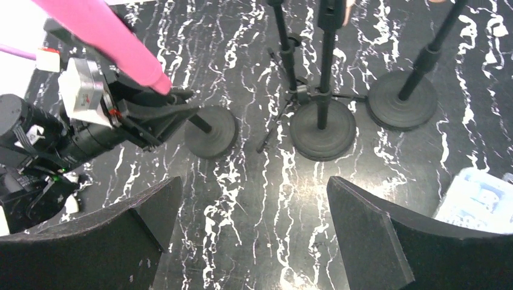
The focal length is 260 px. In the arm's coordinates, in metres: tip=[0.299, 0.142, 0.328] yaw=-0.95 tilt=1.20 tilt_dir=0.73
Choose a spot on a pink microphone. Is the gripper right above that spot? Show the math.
Pink microphone: at (86, 16)
Spot straight below the gripper: (303, 215)
Offset right in the picture ≈ -0.119 m
Offset up in the picture ≈ 0.124 m
Picture right, in the arm's axes = (cos(yaw), sin(yaw)) = (cos(-0.95), sin(-0.95)) = (0.582, -0.813)
Picture up, in the arm's axes = (-sin(yaw), cos(yaw)) = (0.813, 0.582)
Move = offset right × picture right + offset up × picture up = -0.119 × (0.582, -0.813) + 0.124 × (0.813, 0.582) = (0.032, 0.169) m
Target = tip + move = (0.299, 0.142) + (0.032, 0.169) = (0.331, 0.311) m
Distance to move = √(0.032² + 0.169²) = 0.172 m
Lined up (within 0.02 m)? 0.172 ≥ 0.02, so no
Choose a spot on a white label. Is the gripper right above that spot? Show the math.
White label: at (34, 134)
Spot straight below the gripper: (303, 215)
Offset right in the picture ≈ -0.264 m
Offset up in the picture ≈ 0.077 m
Picture right, in the arm's axes = (cos(yaw), sin(yaw)) = (cos(-0.95), sin(-0.95)) = (0.582, -0.813)
Picture up, in the arm's axes = (-sin(yaw), cos(yaw)) = (0.813, 0.582)
Move = offset right × picture right + offset up × picture up = -0.264 × (0.582, -0.813) + 0.077 × (0.813, 0.582) = (-0.091, 0.259) m
Target = tip + move = (0.299, 0.142) + (-0.091, 0.259) = (0.208, 0.401) m
Distance to move = √((-0.091)² + 0.259²) = 0.275 m
Lined up (within 0.02 m)? 0.275 ≥ 0.02, so no
